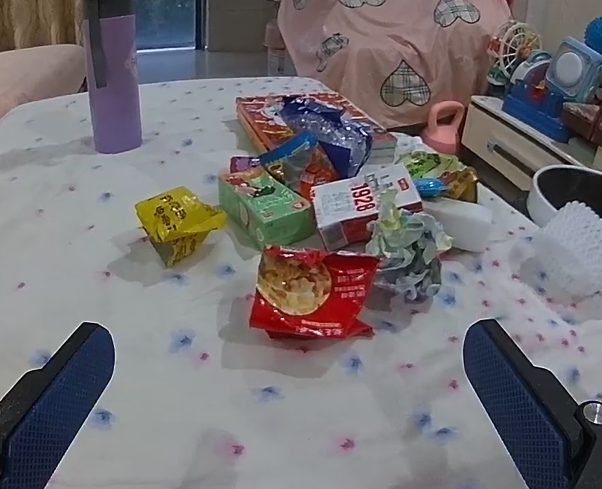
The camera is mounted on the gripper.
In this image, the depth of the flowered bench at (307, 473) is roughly 19.6 centimeters.
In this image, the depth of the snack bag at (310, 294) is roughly 26.5 centimeters.
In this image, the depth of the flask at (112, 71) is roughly 41.4 centimeters.
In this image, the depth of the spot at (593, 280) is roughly 29.0 centimeters.
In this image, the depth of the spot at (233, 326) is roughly 27.8 centimeters.
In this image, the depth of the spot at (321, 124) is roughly 42.0 centimeters.
